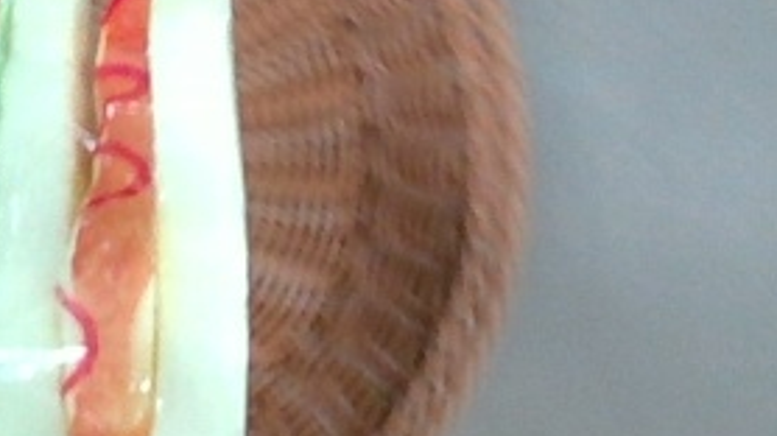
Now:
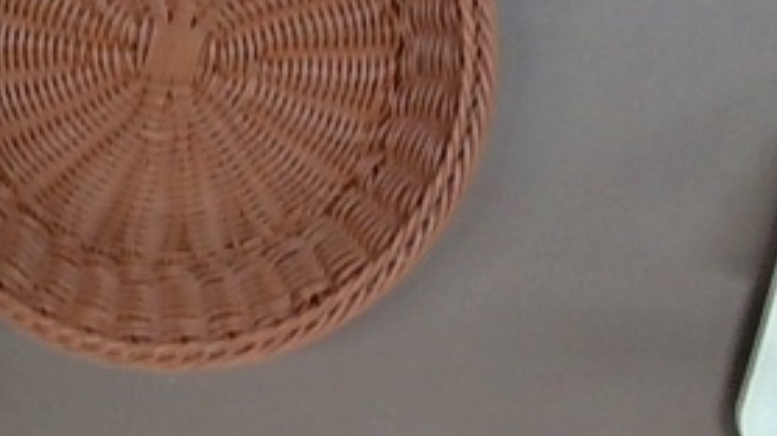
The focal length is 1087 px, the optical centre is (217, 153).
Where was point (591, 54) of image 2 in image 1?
[581, 385]
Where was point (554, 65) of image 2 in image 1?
[529, 380]
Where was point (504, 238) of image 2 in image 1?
out of view
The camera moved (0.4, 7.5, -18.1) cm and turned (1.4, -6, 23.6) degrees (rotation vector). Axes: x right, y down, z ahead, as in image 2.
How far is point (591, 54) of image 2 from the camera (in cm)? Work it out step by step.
Match in image 1: (581, 385)
Lens distortion: small
With the camera's turn undone = (581, 385) rotated by (-1.4, 6, -23.6) degrees = (784, 226)
Shift in x = 784 - 591 = 193 px
Pixels from centre = 784 - 217 = 567 px
Depth = (focal length · move right - pixels from centre · move ahead) / shift = (1087 · 0.4 - 567 · (-18.1)) / 193 = (434.8 - (-10262.7)) / 193 = 10697.5 / 193 = 55.4 cm
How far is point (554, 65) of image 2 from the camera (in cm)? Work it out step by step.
Match in image 1: (529, 380)
Lens distortion: small
With the camera's turn undone = (529, 380) rotated by (-1.4, 6, -23.6) degrees = (729, 242)
Shift in y = 242 - 65 = 177 px
Pixels from centre = 242 - 153 = 89 px
Depth = (focal length · move down - pixels from centre · move ahead) / shift = (1087 · 7.5 - 89 · (-18.1)) / 177 = (8152.5 - (-1610.9)) / 177 = 9763.4 / 177 = 55.2 cm
